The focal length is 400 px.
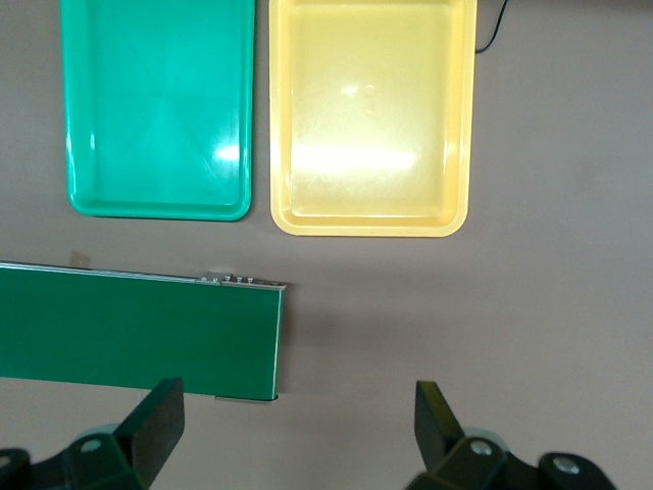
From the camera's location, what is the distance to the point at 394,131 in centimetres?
54.6

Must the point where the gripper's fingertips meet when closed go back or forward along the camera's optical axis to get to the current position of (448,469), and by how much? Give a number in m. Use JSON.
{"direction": "back", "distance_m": 0.068}

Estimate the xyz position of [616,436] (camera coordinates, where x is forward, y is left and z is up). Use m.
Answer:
(0.595, -0.437, -0.288)

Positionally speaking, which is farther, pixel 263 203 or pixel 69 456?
pixel 263 203

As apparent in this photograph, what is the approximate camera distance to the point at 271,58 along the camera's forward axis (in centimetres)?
51.1

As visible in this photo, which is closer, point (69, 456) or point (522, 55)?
point (69, 456)

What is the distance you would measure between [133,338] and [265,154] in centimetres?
30.3

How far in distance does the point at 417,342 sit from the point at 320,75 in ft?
1.33

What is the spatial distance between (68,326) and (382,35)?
1.866 ft

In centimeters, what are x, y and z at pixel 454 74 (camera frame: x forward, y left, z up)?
(53.4, -17.1, 23.5)

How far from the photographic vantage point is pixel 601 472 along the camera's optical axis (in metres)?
0.09

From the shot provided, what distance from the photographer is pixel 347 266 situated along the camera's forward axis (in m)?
0.57

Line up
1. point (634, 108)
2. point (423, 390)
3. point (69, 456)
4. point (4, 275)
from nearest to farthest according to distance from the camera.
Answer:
1. point (69, 456)
2. point (423, 390)
3. point (4, 275)
4. point (634, 108)

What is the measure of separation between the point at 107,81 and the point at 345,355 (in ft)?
1.69

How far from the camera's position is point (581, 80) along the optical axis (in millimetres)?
537

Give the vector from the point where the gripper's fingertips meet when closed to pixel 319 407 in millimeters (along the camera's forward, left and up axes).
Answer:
(433, 3, -184)

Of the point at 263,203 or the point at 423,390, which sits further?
the point at 263,203

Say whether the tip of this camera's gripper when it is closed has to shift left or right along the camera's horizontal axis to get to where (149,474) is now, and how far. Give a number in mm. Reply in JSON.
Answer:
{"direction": "left", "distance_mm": 45}

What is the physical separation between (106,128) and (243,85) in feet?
0.67

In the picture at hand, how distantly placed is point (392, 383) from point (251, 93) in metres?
0.46

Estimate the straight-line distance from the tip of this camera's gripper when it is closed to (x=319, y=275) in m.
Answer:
0.41

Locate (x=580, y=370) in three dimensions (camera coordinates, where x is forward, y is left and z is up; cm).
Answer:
(58.3, -37.5, -18.4)

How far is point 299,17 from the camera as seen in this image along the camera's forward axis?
0.53m

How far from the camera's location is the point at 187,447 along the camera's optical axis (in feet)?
1.99

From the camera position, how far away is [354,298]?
576 millimetres

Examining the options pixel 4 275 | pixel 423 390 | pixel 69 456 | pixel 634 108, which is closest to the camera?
pixel 69 456

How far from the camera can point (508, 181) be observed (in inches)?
21.77
